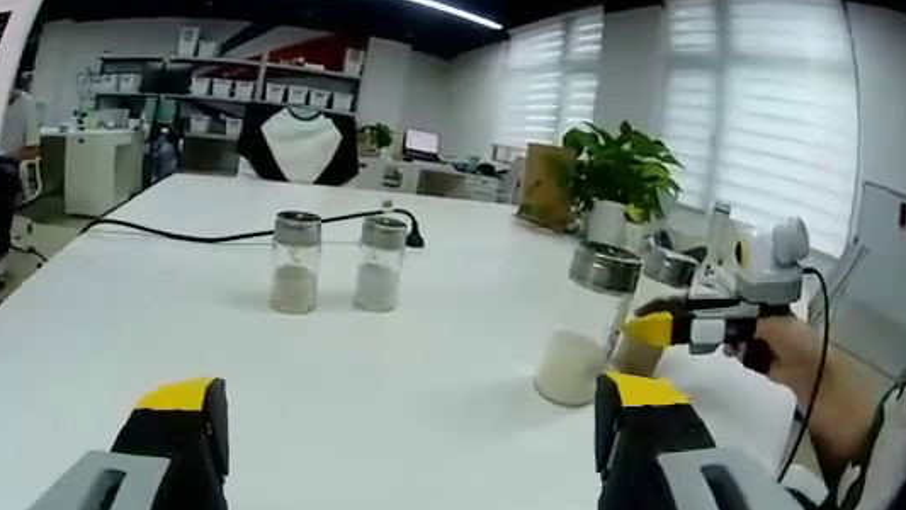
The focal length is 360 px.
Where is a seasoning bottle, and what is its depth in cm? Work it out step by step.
Pixel: (294, 226)
Opposite edges: (273, 261), (318, 263)
Span in the image = sqrt((318 - 273)^2 + (263 - 261)^2) = 45 px
Real span ≈ 4.1 cm
Depth = focal length * real span / span in the image = 360 * 4.1 / 45 = 32.8 cm
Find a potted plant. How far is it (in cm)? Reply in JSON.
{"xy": [374, 135], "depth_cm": 322.2}
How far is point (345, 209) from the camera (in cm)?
81.6
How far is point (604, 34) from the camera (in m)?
2.534
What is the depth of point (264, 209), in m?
0.683
